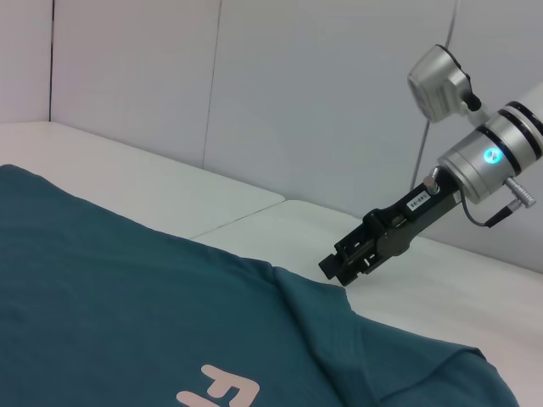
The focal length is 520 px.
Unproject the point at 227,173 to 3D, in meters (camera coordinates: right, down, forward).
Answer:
(-0.071, -0.062, 0.956)

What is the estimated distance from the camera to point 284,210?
2.680 ft

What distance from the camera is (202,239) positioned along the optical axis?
641 millimetres

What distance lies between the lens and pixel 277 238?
2.265 feet

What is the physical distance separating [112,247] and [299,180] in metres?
0.405

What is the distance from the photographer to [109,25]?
39.76 inches

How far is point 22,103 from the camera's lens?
1.058m

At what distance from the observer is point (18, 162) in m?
0.810

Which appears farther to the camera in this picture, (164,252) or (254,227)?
(254,227)

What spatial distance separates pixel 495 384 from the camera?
0.417 meters

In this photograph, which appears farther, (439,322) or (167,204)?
(167,204)

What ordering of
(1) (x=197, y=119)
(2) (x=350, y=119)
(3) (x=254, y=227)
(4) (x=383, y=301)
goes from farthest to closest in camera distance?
(1) (x=197, y=119) > (2) (x=350, y=119) > (3) (x=254, y=227) > (4) (x=383, y=301)

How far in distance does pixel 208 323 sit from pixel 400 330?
17.8 centimetres

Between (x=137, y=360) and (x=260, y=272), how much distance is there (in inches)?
7.75

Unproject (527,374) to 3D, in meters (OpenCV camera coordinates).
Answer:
(0.235, 0.151, 0.468)

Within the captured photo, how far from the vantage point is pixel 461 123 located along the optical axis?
29.47 inches

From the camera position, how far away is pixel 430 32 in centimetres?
74.4

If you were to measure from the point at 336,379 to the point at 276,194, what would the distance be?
1.709 ft

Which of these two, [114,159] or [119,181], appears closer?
[119,181]

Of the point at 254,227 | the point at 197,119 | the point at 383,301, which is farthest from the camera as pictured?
the point at 197,119

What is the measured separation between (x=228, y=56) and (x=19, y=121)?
1.554 ft

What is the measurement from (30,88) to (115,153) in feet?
0.867

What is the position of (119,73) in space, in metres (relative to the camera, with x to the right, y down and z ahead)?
(-0.288, -0.263, 1.023)
